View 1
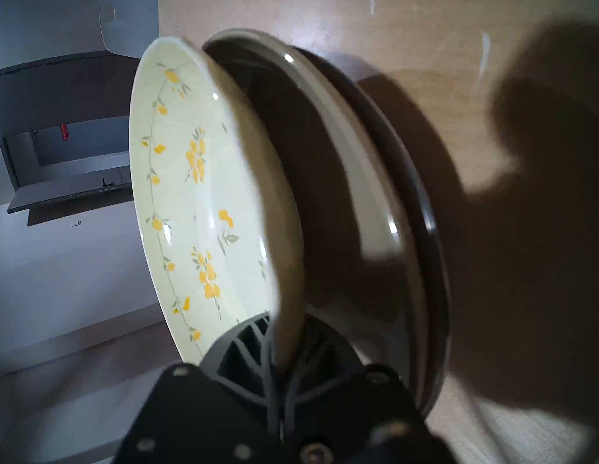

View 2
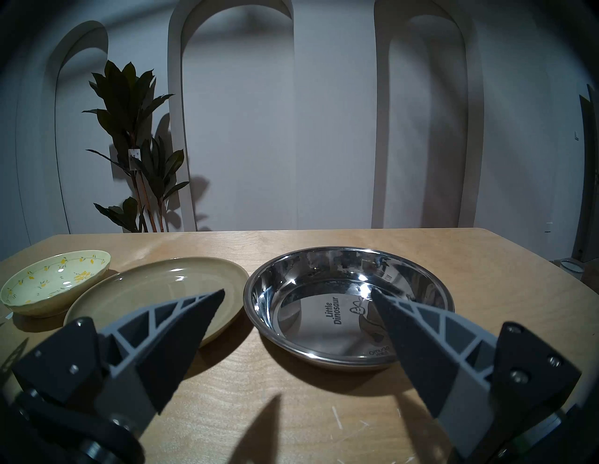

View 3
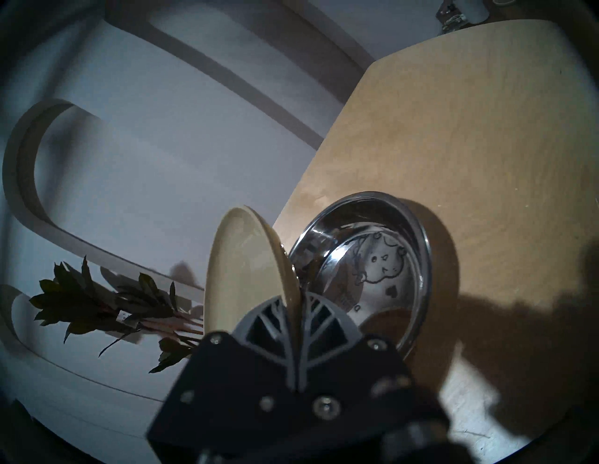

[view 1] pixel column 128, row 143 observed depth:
4.84 m
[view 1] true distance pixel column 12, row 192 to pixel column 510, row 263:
4.54 m
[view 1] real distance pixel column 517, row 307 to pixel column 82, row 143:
6.01 m
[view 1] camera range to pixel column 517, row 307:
0.09 m
